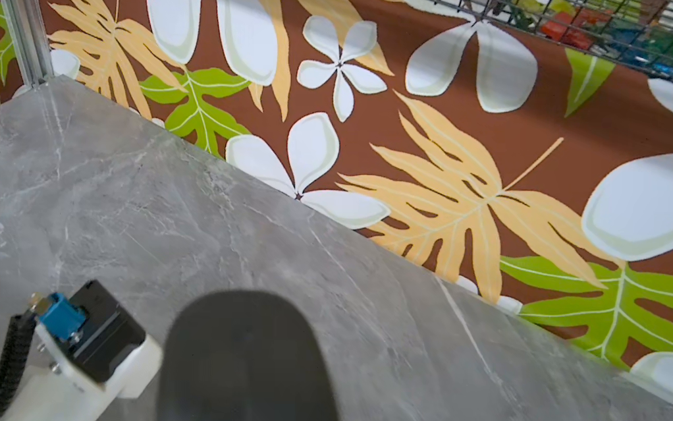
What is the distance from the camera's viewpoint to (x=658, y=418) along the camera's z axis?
46.9cm

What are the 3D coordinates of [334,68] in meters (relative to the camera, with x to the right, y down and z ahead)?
(-0.008, -0.133, 0.488)

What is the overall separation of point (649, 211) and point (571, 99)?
112 millimetres

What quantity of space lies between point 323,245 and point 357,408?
0.606 feet

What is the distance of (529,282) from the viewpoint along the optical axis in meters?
0.521

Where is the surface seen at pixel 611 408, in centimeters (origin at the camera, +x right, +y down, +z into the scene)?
(24.5, 17.5, 46.3)

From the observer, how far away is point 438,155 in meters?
0.491

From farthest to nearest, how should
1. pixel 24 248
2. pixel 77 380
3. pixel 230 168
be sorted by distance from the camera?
pixel 230 168, pixel 24 248, pixel 77 380

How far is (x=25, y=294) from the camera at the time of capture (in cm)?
37.5

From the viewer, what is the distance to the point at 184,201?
51.7 cm

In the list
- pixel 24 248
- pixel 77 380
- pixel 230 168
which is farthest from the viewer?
pixel 230 168

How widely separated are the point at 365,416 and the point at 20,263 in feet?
1.216

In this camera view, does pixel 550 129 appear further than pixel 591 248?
No

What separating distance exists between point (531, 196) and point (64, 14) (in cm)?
63.1

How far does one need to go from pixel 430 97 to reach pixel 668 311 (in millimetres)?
282

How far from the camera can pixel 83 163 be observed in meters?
0.522

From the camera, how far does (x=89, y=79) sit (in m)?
0.641

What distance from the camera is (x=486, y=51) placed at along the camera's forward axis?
42.9 cm

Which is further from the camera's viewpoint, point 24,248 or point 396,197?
point 396,197

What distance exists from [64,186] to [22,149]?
95 millimetres

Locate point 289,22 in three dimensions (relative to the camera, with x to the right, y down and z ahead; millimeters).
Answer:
(-54, -177, 481)

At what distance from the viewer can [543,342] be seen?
49.8cm

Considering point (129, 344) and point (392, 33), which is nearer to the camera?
point (129, 344)
